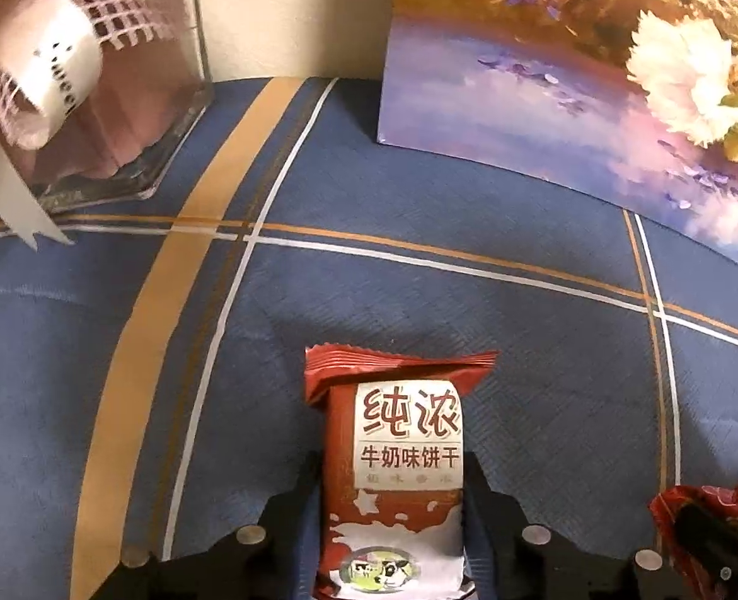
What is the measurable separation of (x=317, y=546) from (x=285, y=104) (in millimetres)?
239

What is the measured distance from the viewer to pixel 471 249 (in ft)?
0.544

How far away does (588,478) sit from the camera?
0.381 feet

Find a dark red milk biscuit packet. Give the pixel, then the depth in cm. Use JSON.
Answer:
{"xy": [401, 478], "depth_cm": 9.2}

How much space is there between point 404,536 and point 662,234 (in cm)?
22.2

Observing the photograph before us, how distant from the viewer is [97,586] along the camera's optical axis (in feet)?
0.287

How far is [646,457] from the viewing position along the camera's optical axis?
4.69 inches

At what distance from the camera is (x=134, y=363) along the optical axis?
0.134 metres

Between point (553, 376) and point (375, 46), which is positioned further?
point (375, 46)

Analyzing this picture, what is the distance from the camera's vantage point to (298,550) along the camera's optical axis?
0.219 ft

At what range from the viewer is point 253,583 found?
0.057 m

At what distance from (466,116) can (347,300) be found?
0.114 meters

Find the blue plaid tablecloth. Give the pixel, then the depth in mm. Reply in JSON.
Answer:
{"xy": [453, 309], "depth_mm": 150}

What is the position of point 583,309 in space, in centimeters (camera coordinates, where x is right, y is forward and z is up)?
(9.4, 15.3, -0.1)

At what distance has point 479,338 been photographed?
14.4cm

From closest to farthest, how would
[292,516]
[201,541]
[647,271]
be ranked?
[292,516]
[201,541]
[647,271]

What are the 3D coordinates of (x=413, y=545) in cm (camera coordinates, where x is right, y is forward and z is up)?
(1.1, 8.4, -6.2)

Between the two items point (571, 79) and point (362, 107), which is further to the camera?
point (362, 107)

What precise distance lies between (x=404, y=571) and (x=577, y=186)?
0.205 metres
